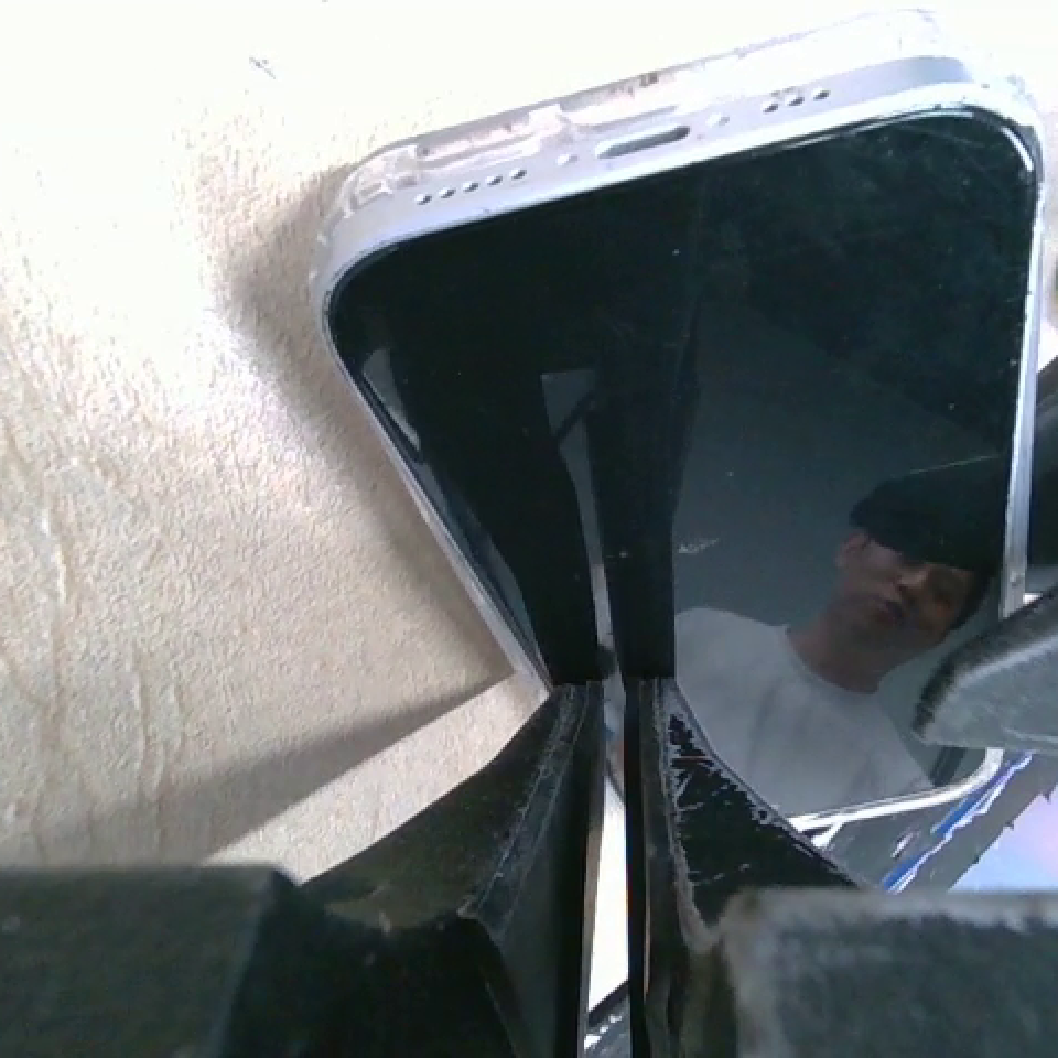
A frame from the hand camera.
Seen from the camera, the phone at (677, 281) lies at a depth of 9 cm.
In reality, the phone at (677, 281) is 7 cm wide.
